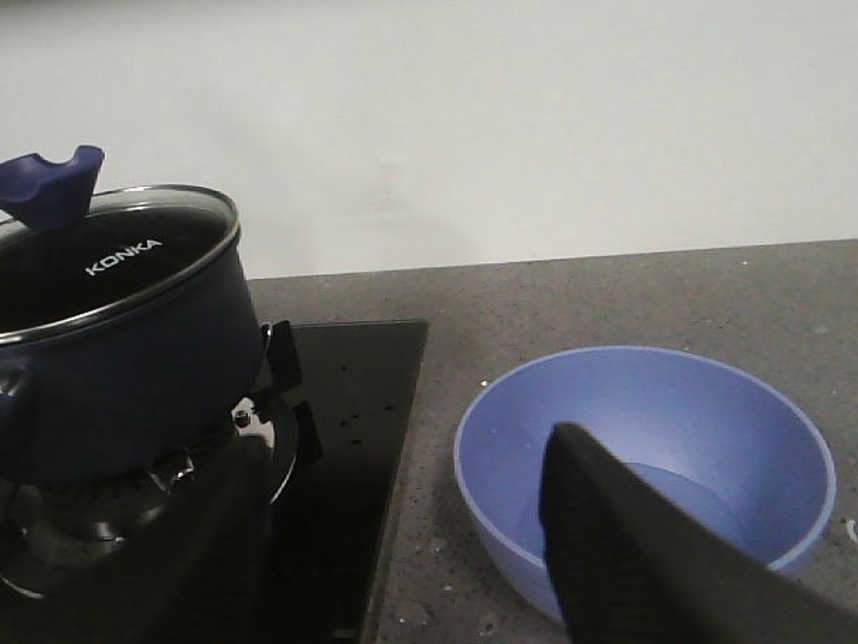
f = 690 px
Query: The light blue bowl near (708, 432), left of the hand or right of it?
Result: Right.
Query: Say the depth of the light blue bowl near (708, 432). A rough figure will do.
Result: About 34 cm.
